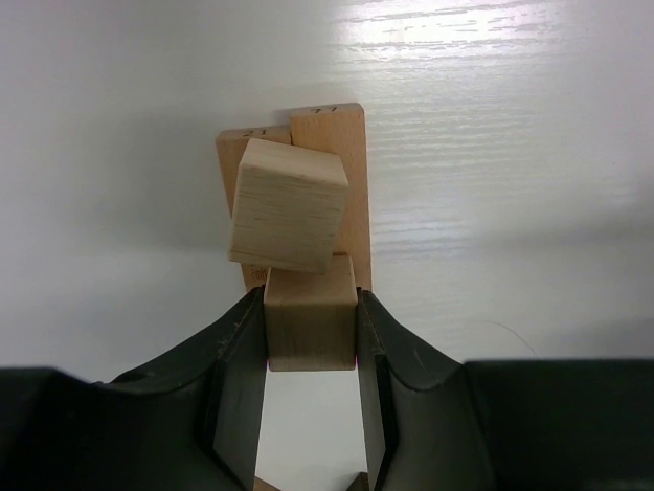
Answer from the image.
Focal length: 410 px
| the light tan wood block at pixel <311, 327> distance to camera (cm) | 12.8 |
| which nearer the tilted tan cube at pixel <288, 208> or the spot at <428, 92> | tilted tan cube at pixel <288, 208> |
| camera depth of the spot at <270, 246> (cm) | 11.7 |
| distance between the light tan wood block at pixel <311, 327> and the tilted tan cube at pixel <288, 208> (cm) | 3.9 |
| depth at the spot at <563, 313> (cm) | 19.3 |
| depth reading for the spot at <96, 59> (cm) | 13.0 |
